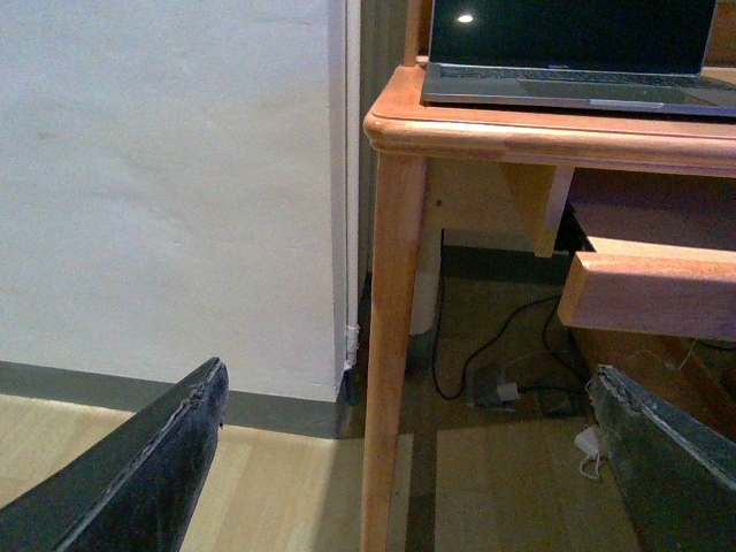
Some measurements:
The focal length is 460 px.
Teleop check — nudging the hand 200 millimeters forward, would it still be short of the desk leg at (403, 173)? Yes
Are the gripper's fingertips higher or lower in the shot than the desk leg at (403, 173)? Lower
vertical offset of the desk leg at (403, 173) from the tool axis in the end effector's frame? 36 millimeters down
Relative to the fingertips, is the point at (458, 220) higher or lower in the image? Higher
